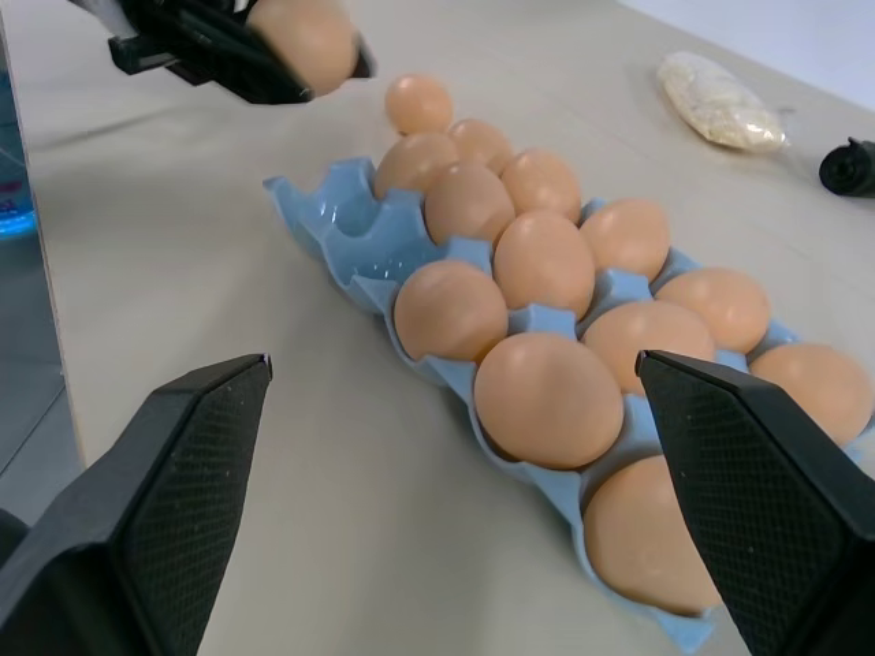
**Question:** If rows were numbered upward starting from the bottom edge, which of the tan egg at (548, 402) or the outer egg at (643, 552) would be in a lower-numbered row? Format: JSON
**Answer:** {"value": "the outer egg"}

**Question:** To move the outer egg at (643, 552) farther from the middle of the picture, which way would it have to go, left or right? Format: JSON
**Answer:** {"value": "right"}

